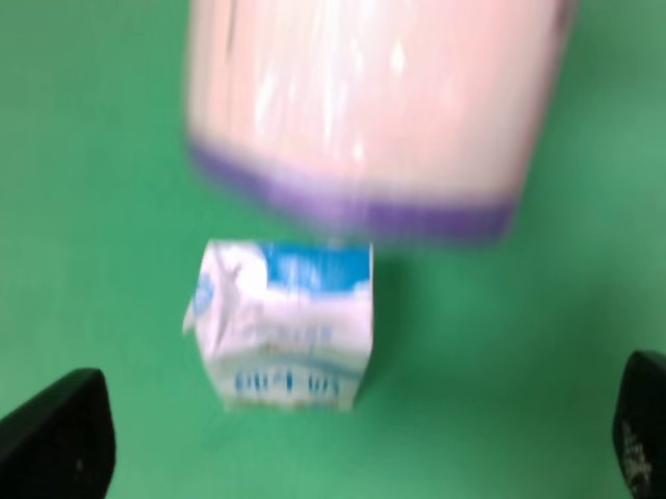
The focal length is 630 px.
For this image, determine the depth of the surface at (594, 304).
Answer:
About 34.8 cm.
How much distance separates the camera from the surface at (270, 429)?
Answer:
About 30.8 cm.
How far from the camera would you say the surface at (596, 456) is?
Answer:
About 31.6 cm.
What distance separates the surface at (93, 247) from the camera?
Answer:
About 33.9 cm.
